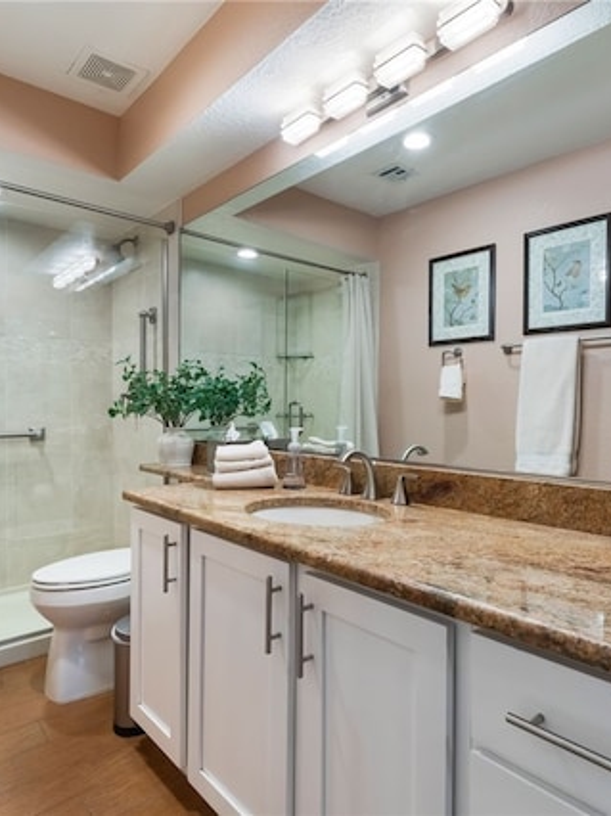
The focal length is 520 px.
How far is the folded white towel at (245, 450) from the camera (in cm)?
181.5
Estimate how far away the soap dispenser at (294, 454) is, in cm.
184.2
